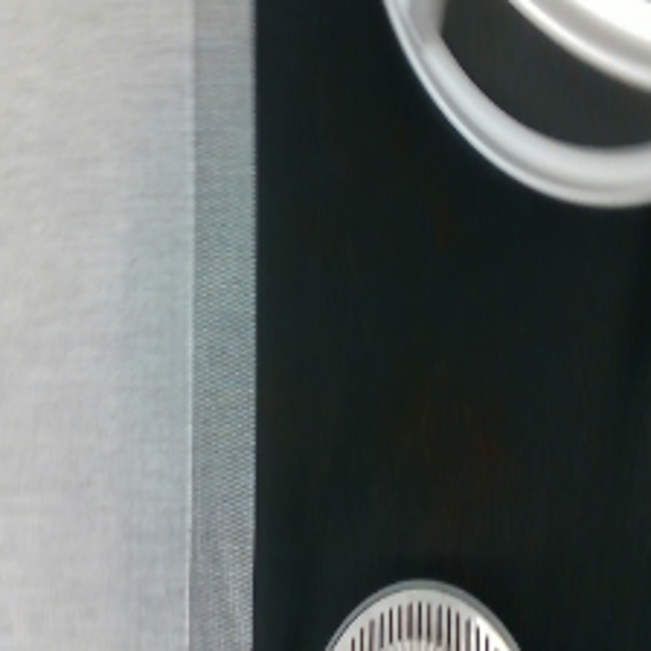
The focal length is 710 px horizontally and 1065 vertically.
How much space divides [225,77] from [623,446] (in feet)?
0.996

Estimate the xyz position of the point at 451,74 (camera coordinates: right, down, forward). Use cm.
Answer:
(7.2, -10.5, 44.7)

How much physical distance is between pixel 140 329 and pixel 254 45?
148 mm

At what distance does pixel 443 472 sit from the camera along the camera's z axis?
1.503ft

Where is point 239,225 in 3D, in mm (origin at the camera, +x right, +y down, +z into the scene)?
(-64, -45, 474)

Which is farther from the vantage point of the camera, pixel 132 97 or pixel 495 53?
pixel 132 97

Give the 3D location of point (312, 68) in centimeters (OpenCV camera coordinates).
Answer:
(-1.6, -11.5, 47.7)

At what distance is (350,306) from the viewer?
1.533 ft

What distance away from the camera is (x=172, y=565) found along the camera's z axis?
0.464 metres

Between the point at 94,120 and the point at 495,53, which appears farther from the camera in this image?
the point at 94,120

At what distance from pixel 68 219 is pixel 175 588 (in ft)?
0.583

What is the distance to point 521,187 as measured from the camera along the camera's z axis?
0.466 meters

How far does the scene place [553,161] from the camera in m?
0.440

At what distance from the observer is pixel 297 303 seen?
469 mm

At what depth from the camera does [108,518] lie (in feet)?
1.534

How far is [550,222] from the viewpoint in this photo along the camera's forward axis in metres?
0.464

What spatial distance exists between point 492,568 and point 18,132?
1.199 feet

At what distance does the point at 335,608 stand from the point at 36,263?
0.249 meters

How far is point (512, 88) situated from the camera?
0.449 m

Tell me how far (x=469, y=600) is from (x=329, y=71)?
24.3 centimetres
